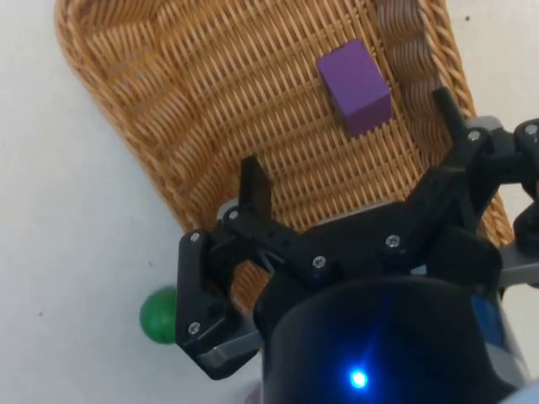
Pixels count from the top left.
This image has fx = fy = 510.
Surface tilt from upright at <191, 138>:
30 degrees
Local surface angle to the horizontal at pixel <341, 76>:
33 degrees
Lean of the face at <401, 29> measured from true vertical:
20 degrees
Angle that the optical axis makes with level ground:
61 degrees
